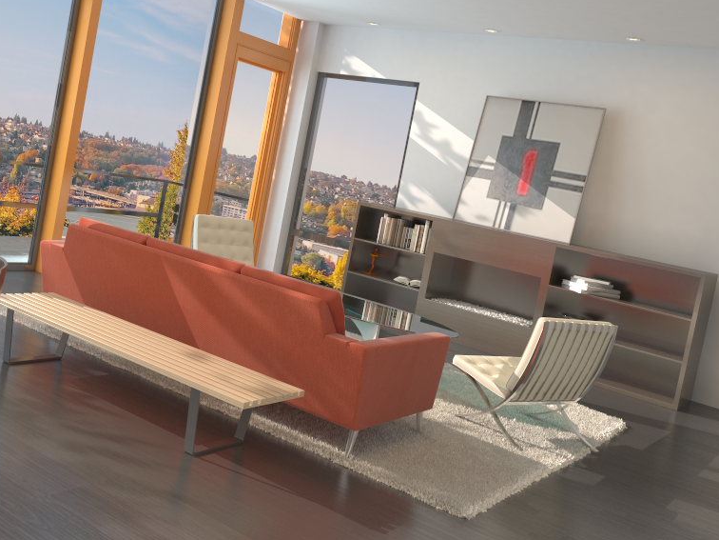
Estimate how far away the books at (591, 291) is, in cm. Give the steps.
Endpoints: (563, 285), (619, 295)
Physical size ~ 52.1 cm
Size in the image = sqrt((619 - 563)**2 + (295 - 285)**2) = 57 px
Focal length ~ 840 px
Depth = focal length * physical size / size in the image = 840 * 52.1 / 57 = 767.8 cm
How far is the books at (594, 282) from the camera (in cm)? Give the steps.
Endpoints: (571, 277), (613, 286)
Physical size ~ 39.0 cm
Size in the image = sqrt((613 - 571)**2 + (286 - 277)**2) = 43 px
Depth = focal length * physical size / size in the image = 840 * 39.0 / 43 = 761.9 cm
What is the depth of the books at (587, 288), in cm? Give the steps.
Endpoints: (561, 281), (619, 292)
Physical size ~ 53.9 cm
Size in the image = sqrt((619 - 561)**2 + (292 - 281)**2) = 59 px
Depth = focal length * physical size / size in the image = 840 * 53.9 / 59 = 767.4 cm
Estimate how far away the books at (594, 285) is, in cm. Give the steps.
Endpoints: (569, 281), (614, 289)
Physical size ~ 41.7 cm
Size in the image = sqrt((614 - 569)**2 + (289 - 281)**2) = 46 px
Depth = focal length * physical size / size in the image = 840 * 41.7 / 46 = 761.5 cm
